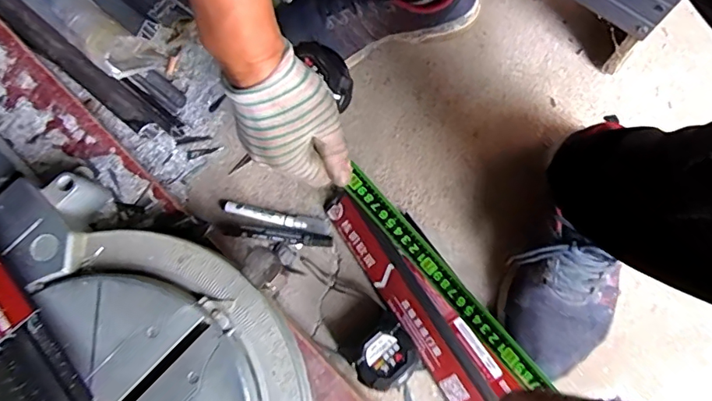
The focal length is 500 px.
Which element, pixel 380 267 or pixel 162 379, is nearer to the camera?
pixel 162 379

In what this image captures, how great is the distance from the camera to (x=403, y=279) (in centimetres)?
54.2

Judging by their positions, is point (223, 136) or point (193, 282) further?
point (223, 136)

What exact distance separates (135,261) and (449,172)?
14.24 inches

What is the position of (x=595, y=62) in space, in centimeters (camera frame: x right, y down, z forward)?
(29.8, -17.1, 62.2)

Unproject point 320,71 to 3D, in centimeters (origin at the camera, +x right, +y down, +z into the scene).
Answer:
(-3.1, -11.2, 43.5)

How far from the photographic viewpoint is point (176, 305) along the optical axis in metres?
0.457

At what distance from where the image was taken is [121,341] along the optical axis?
457 mm

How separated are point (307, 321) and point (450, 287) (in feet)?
0.666

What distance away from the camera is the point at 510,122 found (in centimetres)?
62.2

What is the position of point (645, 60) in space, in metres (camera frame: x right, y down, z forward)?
(0.369, -0.178, 0.638)

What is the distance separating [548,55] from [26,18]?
0.663 metres

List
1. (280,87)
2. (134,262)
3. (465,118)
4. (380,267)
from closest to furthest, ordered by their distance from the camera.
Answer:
(280,87), (134,262), (380,267), (465,118)

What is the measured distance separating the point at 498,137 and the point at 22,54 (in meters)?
0.599

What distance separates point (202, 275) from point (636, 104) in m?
0.554

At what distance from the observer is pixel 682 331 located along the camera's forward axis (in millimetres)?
544

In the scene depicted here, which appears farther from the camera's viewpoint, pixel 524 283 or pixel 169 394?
pixel 524 283

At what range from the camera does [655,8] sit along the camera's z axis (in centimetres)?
51.4

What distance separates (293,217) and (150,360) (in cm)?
21.4

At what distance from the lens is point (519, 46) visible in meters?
0.646

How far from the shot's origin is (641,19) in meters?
0.532

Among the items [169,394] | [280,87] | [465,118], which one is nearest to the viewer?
[280,87]

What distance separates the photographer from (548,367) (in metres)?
0.500
